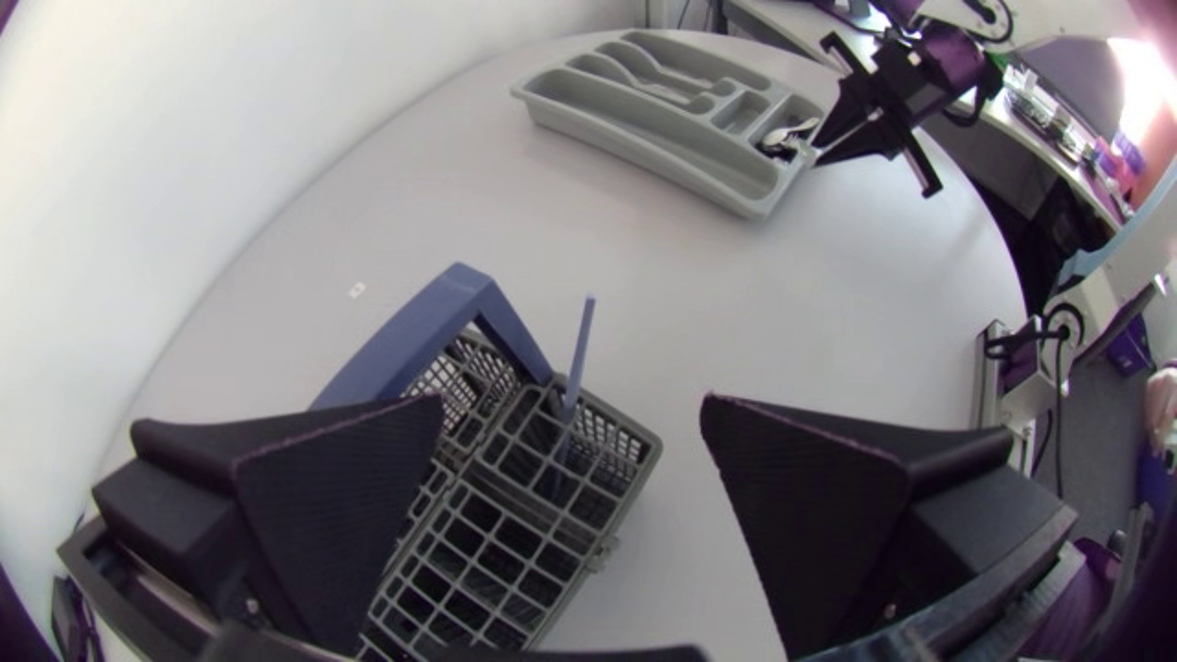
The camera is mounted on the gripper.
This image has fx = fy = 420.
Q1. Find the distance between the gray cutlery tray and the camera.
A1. approx. 44.2 centimeters

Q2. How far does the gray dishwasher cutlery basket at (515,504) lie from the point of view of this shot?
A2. approx. 17.0 centimeters

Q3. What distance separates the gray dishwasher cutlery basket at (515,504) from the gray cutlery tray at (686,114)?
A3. approx. 44.1 centimeters

